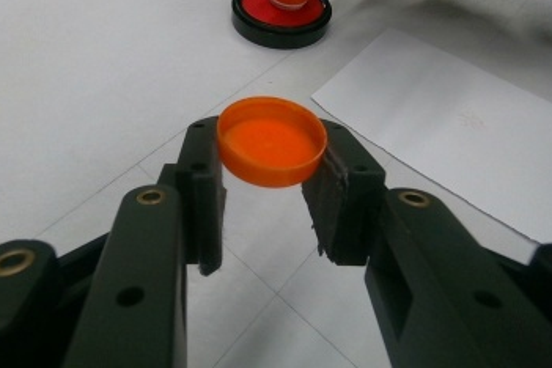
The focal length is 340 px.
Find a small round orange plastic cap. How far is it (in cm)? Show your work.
Pixel: (271, 139)
Edge pixels: (219, 142), (327, 142)
Apparent size = 327 - 219 = 108 px
Real size ≈ 3.2 cm
Distance from the camera = focal length · real size / apparent size = 340 · 3.2 / 108 = 10.1 cm
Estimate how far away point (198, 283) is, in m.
0.138
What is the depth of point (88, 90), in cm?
19.6
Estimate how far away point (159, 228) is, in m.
0.068
